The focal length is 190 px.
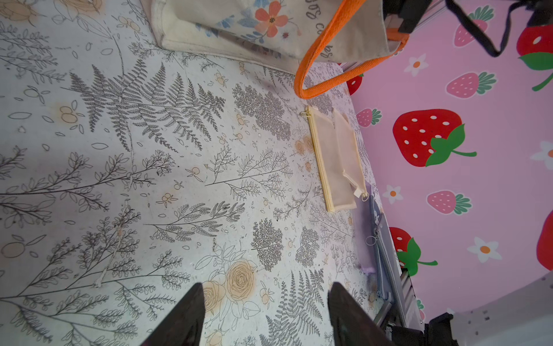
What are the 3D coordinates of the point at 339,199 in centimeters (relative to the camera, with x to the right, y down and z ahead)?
(14.9, 4.1, 41.7)

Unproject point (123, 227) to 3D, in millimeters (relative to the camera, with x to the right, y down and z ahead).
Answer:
(-123, 38, 163)

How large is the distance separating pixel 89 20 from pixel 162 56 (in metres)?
0.063

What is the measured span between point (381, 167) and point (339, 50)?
21.29 inches

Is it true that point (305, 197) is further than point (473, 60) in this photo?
No

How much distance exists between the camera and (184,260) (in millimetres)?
188

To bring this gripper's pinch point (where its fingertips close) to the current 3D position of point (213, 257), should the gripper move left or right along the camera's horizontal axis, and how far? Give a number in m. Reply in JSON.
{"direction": "left", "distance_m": 0.061}

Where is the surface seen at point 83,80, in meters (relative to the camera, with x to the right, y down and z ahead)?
(-0.164, -0.082, 0.170)

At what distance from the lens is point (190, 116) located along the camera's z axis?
233 millimetres

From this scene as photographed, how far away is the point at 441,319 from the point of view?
14.78 inches

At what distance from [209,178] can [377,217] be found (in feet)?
1.411

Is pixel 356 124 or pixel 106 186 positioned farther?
pixel 356 124

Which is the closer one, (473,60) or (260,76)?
(260,76)

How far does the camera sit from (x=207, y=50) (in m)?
0.267

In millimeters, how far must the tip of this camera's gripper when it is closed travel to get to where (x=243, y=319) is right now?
152

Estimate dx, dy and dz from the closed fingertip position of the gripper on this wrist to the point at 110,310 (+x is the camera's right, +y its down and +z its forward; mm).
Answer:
(-120, 41, 49)

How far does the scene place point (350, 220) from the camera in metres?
0.457

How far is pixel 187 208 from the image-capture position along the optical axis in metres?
0.202

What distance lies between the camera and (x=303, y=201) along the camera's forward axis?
34.5cm

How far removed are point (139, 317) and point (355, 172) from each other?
18.71 inches

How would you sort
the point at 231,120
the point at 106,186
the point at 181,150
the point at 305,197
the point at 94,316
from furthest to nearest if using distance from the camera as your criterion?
the point at 305,197
the point at 231,120
the point at 181,150
the point at 106,186
the point at 94,316

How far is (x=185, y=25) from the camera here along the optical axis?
0.811 ft

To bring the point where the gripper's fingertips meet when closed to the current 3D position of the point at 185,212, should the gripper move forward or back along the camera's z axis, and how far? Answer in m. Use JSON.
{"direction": "forward", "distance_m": 0.105}

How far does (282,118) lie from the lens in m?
0.368

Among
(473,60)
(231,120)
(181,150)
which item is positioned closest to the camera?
(181,150)

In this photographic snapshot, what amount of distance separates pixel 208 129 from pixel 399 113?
26.65 inches

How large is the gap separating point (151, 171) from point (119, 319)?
11.5 centimetres
